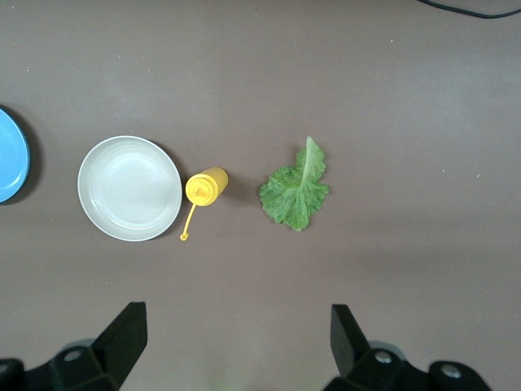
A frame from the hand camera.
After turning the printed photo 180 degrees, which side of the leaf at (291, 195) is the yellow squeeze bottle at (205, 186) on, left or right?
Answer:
right
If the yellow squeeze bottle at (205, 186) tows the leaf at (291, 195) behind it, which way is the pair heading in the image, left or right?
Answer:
left
